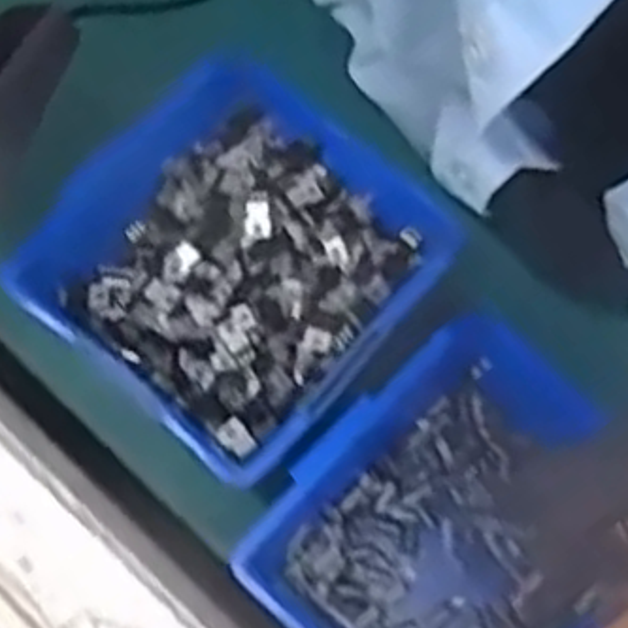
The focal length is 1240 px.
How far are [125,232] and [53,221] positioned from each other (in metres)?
0.033

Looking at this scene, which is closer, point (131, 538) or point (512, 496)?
point (131, 538)

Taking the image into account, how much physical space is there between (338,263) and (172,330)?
0.070 meters

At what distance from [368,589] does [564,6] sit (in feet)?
0.821

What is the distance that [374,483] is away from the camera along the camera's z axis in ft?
1.568

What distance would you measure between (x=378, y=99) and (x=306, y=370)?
0.118 metres

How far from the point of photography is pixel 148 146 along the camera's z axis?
0.469m

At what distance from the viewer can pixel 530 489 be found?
1.581ft

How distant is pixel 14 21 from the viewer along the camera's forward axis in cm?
37.2

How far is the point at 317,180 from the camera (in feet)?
1.605

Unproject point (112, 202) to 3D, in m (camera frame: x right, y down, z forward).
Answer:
(-0.076, -0.042, 0.471)

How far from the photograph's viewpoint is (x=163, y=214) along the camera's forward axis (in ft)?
1.600

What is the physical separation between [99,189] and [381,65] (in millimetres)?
127

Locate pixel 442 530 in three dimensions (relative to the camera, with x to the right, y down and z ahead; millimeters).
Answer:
(49, 83, 479)

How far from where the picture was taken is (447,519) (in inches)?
18.88

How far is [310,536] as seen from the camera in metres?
0.473

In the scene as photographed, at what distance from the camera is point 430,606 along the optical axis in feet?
1.564

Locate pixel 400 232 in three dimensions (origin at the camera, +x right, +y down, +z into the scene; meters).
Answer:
(0.034, -0.032, 0.483)

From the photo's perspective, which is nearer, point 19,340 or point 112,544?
point 112,544

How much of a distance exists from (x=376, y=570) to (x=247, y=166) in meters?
0.164
